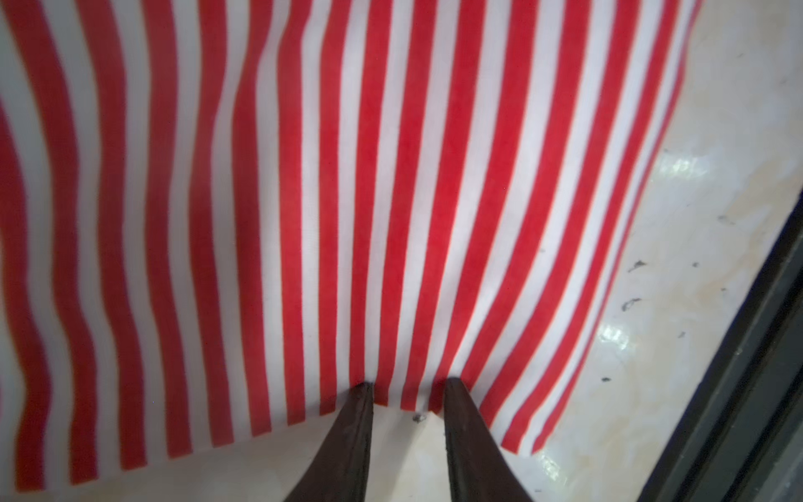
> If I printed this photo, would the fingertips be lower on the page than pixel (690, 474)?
No.
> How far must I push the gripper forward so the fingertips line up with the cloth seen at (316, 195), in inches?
It's 0.4 inches.
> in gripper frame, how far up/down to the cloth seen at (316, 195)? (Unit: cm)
Shift 6.4 centimeters up.
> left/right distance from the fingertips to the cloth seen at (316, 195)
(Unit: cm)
That's 2.3 centimeters left.
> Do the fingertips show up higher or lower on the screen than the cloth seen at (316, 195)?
The fingertips are lower in the photo.
